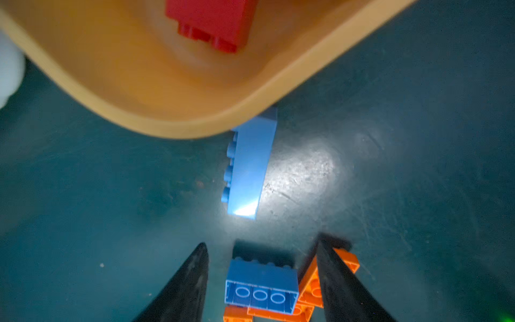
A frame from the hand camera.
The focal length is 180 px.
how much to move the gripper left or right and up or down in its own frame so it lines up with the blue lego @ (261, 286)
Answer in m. 0.004 metres to the right / 0.076 metres down
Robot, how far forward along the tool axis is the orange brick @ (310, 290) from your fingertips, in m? 0.040 metres
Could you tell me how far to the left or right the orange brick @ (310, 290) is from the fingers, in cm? 5.1 centimetres to the right
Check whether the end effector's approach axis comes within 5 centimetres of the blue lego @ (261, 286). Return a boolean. false
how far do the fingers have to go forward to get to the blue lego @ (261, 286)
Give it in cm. 2.9 centimetres
